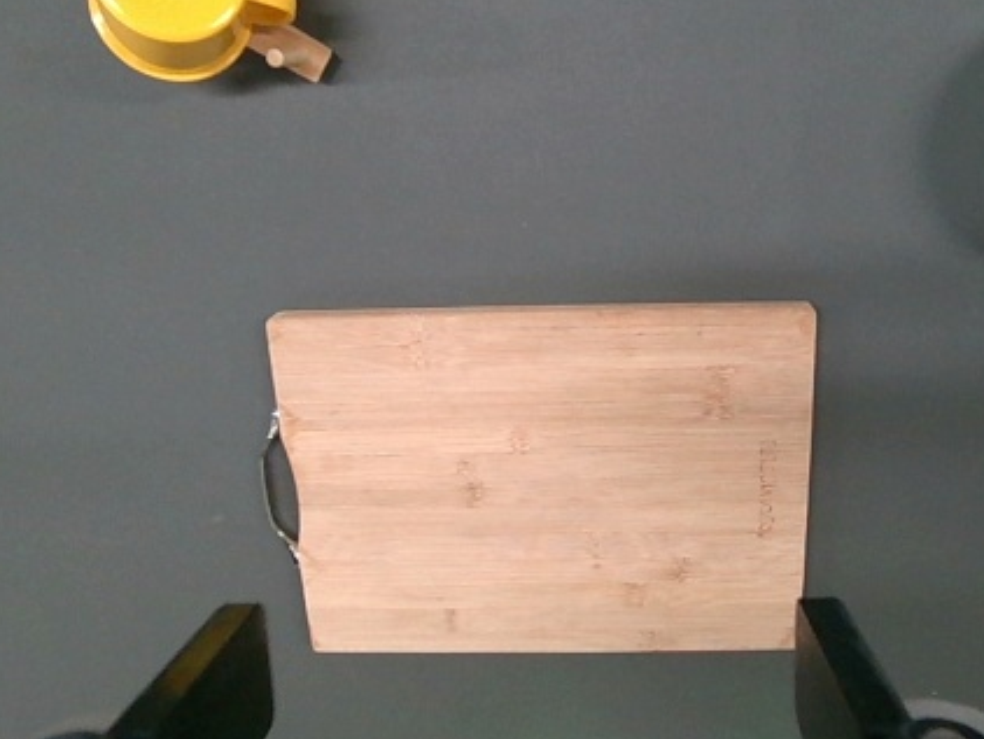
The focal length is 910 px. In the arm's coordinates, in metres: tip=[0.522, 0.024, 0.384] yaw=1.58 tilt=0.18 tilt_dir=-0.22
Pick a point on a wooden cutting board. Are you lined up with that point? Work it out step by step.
Wooden cutting board: pixel (525, 476)
Spot straight below the gripper: (600, 251)
Offset right in the image ≈ -0.050 m
Offset up in the image ≈ -0.144 m
Image right, in the arm's axes = (cos(yaw), sin(yaw)) = (cos(1.58), sin(1.58)) = (-0.009, 1.000)
Image up, in the arm's axes = (-sin(yaw), cos(yaw)) = (-1.000, -0.009)
Move = offset right × image right + offset up × image up = -0.050 × (-0.009, 1.000) + (-0.144) × (-1.000, -0.009) = (0.144, -0.049) m
Goal = tip + move = (0.522, 0.024) + (0.144, -0.049) = (0.666, -0.025) m
Distance to move = √(0.144² + (-0.049)²) = 0.152 m
Lined up (within 0.02 m)? 0.152 ≥ 0.02, so no
